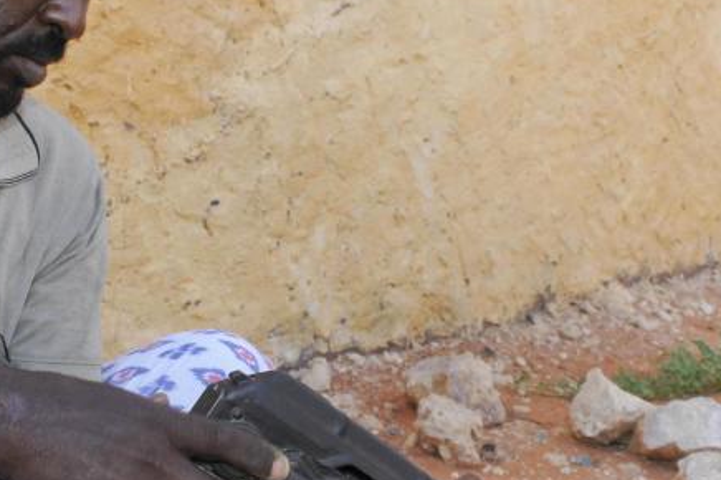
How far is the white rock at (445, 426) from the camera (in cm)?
404.7
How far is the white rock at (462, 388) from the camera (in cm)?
436.3
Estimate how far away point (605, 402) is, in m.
4.273
